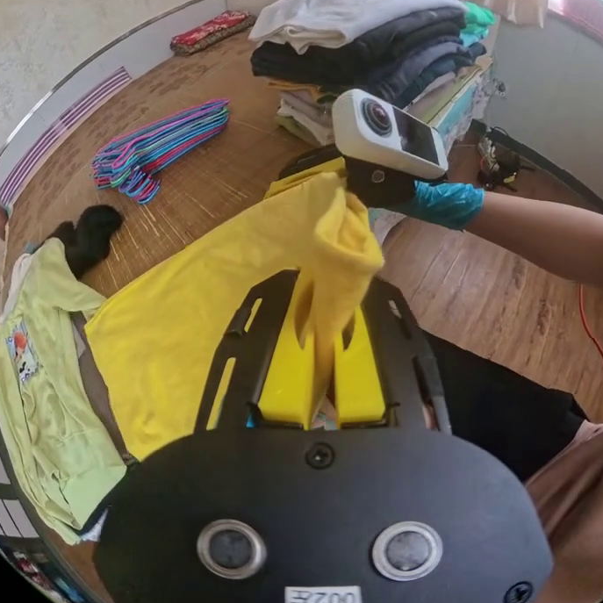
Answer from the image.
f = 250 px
I want to know how far point column 230, row 143 is from the camera. Answer in a sentence. The camera sees point column 230, row 143 at a depth of 21.2 in.
If I'm looking through this camera, how far away is point column 271, row 413? Answer in a sentence. The camera sees point column 271, row 413 at a depth of 2.7 in.
Work out how far point column 267, row 60 is from point column 362, row 368. Answer in a sentence. From point column 267, row 60 to point column 362, row 368 it is 20.8 in.
Tell me how far into the scene point column 391, row 78 sits, measured from the camera. Answer in a sentence. From the lens, point column 391, row 78 is about 9.6 in away.
Which object has the greater depth, point column 258, row 90 or point column 174, row 100? Answer in a sentence. From the camera's viewpoint, the farther of point column 258, row 90 and point column 174, row 100 is point column 174, row 100.
Which is farther away in this picture, point column 267, row 60 or point column 362, row 368? Answer in a sentence. For point column 267, row 60 versus point column 362, row 368, the deeper object is point column 267, row 60.
Please determine how far apart point column 391, row 78 and point column 174, row 100 are. Answer in a sentence. The estimated distance from point column 174, row 100 to point column 391, row 78 is 38.7 in.
